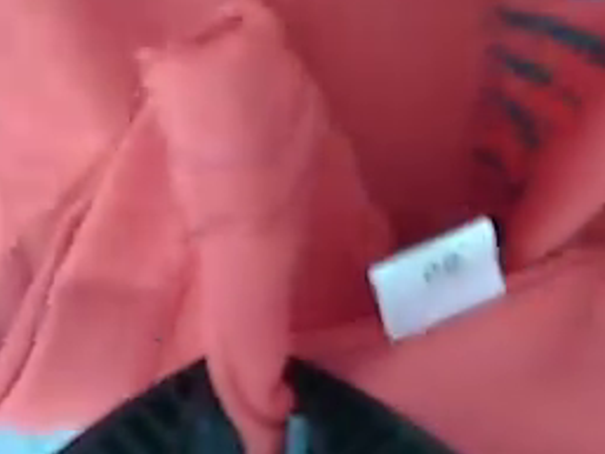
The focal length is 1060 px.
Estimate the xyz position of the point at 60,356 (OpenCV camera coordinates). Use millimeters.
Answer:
(-33, 17, 143)

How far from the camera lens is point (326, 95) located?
0.13 meters

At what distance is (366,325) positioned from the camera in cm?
14.4

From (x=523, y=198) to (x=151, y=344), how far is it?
5.4cm

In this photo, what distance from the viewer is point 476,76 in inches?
5.03

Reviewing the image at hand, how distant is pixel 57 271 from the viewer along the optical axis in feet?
0.45

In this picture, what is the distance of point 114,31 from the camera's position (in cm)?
12.2

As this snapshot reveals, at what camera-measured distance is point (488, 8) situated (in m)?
0.12

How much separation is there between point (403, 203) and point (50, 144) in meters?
0.04

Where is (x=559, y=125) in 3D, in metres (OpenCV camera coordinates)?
(0.032, -0.013, 0.131)

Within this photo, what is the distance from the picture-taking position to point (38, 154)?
131 millimetres

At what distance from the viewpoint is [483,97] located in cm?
13.0

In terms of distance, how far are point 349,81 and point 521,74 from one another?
2.1 cm

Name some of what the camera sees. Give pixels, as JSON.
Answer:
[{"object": "small white tag", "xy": [436, 276]}, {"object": "red shirt", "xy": [274, 69]}]
